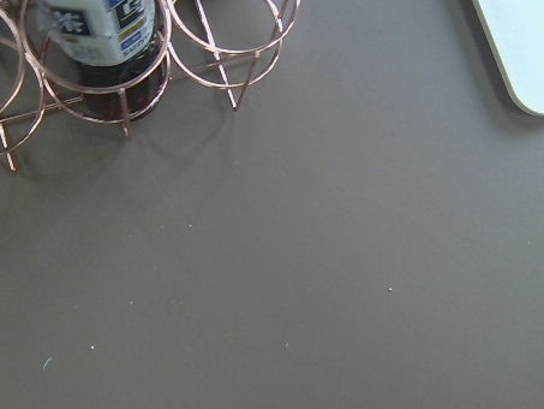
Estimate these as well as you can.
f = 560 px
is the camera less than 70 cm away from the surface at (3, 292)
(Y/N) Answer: Y.
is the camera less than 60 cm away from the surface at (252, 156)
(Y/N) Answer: Y.
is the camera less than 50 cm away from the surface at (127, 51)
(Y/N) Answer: Y.
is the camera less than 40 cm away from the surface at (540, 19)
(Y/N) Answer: N.
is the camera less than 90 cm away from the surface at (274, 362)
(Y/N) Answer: Y.
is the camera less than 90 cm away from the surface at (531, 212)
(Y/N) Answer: Y.
